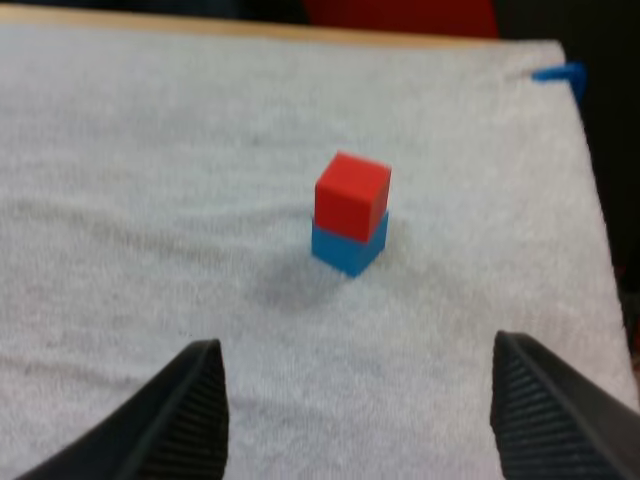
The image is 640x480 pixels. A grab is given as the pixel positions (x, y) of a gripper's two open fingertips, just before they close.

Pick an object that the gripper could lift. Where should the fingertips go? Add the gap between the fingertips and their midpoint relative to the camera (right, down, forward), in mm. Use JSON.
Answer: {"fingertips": [[311, 196], [395, 221]], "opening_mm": 63, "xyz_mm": [18, -28, 424]}

